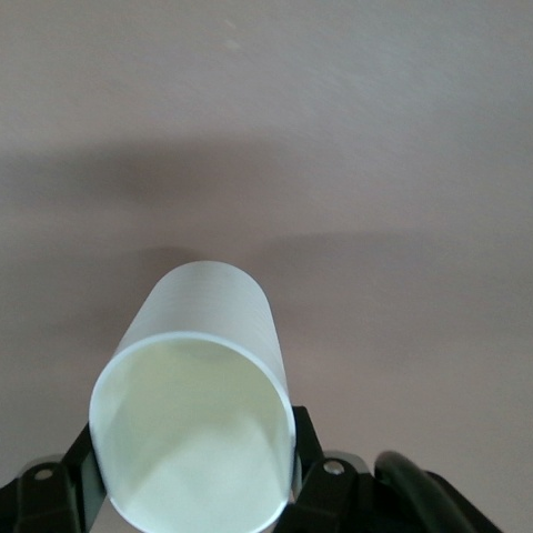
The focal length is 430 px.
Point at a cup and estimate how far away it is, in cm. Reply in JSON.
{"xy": [193, 424], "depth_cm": 16.8}
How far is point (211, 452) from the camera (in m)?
0.16
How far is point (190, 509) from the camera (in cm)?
14.2
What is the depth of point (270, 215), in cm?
22.9
